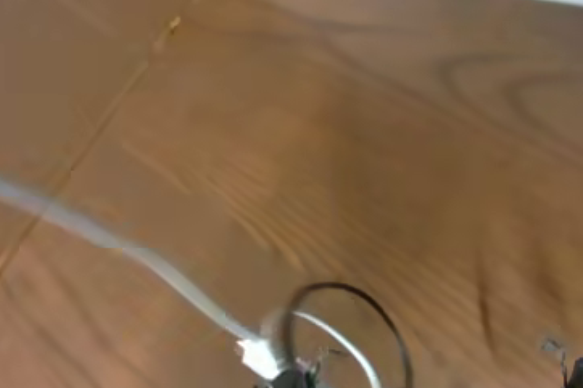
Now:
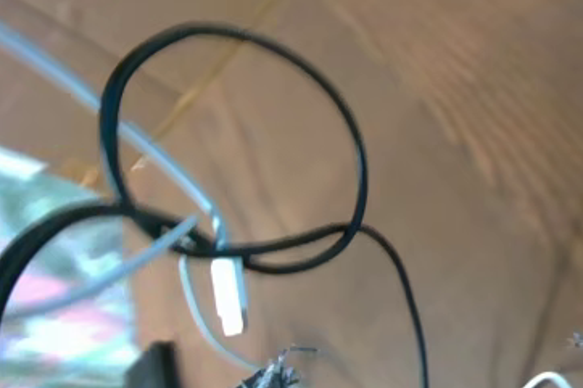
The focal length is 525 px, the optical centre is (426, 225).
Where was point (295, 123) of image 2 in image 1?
[121, 265]
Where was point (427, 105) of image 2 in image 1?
[239, 224]
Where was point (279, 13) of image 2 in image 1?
[86, 171]
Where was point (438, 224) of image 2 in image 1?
[268, 317]
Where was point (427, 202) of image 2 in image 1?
[255, 301]
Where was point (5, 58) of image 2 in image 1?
out of view
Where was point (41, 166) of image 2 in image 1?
out of view
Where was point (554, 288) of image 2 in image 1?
[365, 338]
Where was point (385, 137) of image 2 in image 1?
[209, 258]
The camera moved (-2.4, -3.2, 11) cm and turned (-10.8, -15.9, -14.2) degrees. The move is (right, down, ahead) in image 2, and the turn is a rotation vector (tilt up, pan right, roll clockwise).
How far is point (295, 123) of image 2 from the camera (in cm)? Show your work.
Match in image 1: (121, 265)
Lens distortion: small
Without the rotation = (121, 265) rotated by (10.8, 15.9, 14.2) degrees = (300, 115)
Disparity in y = 115 - 123 = -8 px, too small to triangulate
Depth ≈ 60.0 cm
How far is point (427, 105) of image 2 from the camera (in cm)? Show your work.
Match in image 1: (239, 224)
Lens distortion: small
Without the rotation = (239, 224) rotated by (10.8, 15.9, 14.2) degrees = (406, 100)
Disparity in x = 406 - 427 = -21 px
Pixels from centre = 406 - 426 = -20 px
Depth = (focal length · move right - pixels from centre · move ahead) / disparity = (525 · (-2.4) - (-20) · 11) / (-21) = (-1260 - (-220)) / (-21) = -1040 / (-21) = 49.5 cm
